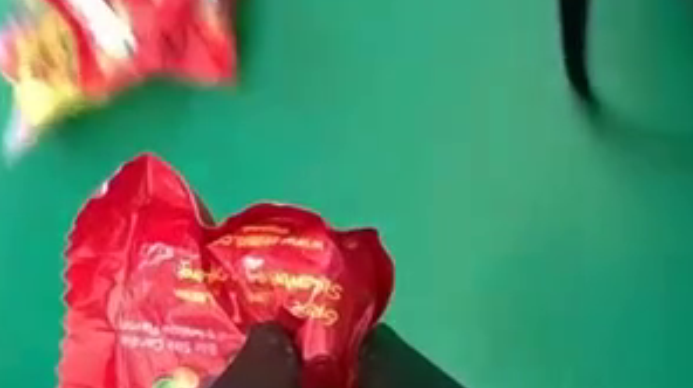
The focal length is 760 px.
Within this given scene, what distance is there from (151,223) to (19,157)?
0.911ft

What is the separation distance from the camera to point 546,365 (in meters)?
0.265

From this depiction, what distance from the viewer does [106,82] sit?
306mm

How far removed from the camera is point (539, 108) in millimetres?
277

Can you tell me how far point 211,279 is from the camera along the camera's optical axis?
4.17 inches

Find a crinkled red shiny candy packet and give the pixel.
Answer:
(188, 356)

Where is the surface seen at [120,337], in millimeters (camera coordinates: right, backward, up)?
(-34, -109, -22)

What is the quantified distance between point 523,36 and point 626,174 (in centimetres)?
5.9

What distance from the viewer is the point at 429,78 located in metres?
0.291

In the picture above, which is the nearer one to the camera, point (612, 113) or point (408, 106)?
point (612, 113)

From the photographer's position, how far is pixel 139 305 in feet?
0.357

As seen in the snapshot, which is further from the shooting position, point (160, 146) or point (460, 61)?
point (160, 146)

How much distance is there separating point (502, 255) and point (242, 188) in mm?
106

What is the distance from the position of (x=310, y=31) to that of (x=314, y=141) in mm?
45

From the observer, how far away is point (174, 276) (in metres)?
0.108

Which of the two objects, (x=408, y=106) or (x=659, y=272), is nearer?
(x=659, y=272)

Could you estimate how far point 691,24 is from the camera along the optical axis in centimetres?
26.4

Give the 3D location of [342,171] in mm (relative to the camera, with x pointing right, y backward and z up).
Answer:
(-3, -298, 8)
